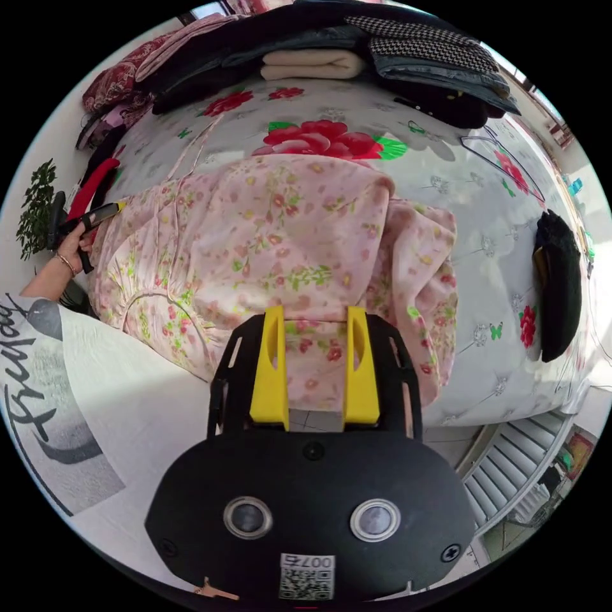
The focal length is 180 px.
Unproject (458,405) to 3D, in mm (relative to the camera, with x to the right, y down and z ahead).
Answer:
(218, 135, 185)

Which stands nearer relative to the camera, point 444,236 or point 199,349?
point 444,236

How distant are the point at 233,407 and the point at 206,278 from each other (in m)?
0.179

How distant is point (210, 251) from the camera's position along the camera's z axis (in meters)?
0.188

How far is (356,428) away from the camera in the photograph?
5.7 cm

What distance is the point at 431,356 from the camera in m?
0.139

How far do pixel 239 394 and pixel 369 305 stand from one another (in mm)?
152

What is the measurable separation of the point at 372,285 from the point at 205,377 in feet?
0.824

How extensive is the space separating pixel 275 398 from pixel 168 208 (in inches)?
13.27

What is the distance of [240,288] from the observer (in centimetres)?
18.8

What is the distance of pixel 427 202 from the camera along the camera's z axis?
0.186 m

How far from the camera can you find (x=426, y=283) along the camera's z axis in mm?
156

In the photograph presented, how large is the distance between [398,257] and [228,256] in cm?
18.1

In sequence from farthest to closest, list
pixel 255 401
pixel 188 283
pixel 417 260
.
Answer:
pixel 188 283 > pixel 417 260 > pixel 255 401

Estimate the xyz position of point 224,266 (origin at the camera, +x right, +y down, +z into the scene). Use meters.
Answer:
(-0.097, -0.053, 0.189)

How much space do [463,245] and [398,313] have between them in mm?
166

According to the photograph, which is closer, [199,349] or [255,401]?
[255,401]

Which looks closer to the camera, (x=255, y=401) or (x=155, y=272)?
(x=255, y=401)

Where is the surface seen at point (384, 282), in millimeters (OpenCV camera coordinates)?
(78, -31, 174)

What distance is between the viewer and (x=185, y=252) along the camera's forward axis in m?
0.200

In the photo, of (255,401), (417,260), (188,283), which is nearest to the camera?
(255,401)

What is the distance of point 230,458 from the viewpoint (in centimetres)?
4.1

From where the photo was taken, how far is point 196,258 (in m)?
0.191
